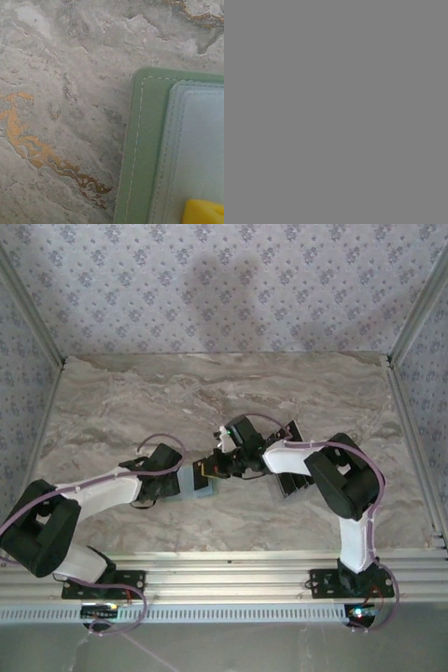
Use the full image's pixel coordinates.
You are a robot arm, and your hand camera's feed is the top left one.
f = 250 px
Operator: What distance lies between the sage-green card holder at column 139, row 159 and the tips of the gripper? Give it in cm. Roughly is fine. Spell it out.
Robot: Three centimetres.
